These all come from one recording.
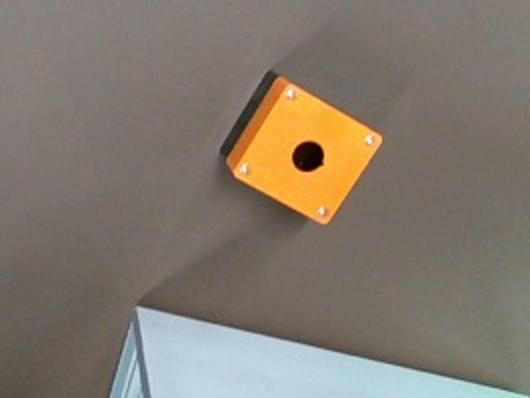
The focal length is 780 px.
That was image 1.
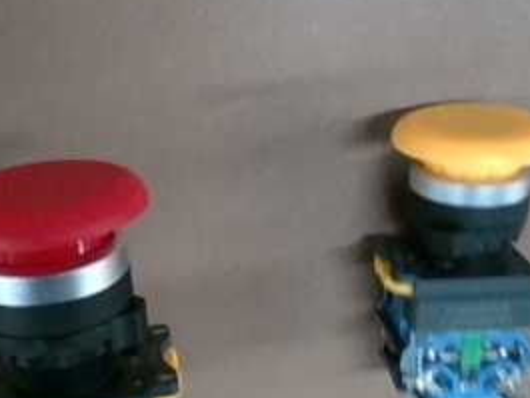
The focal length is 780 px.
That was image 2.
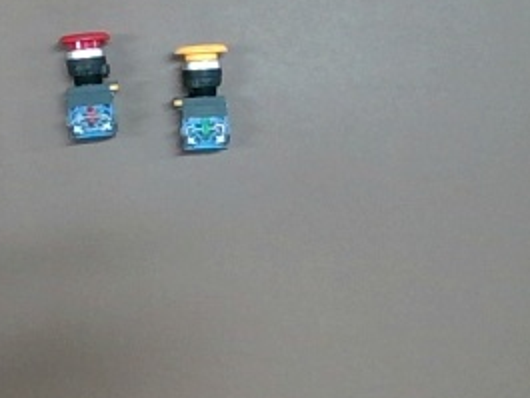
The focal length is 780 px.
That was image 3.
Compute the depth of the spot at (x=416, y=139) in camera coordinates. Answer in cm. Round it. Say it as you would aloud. Sixty-two centimetres
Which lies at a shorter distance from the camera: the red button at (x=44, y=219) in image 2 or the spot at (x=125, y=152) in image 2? The red button at (x=44, y=219) in image 2
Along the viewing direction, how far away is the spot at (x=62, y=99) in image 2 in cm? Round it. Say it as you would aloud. Twenty centimetres
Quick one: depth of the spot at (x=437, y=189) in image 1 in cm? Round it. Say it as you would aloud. Sixty-three centimetres
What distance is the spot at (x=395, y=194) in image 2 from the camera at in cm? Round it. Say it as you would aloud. Twenty-two centimetres
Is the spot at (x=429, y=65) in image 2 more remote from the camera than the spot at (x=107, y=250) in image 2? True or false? True
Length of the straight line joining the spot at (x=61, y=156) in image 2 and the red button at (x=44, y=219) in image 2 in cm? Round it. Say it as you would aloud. Eight centimetres
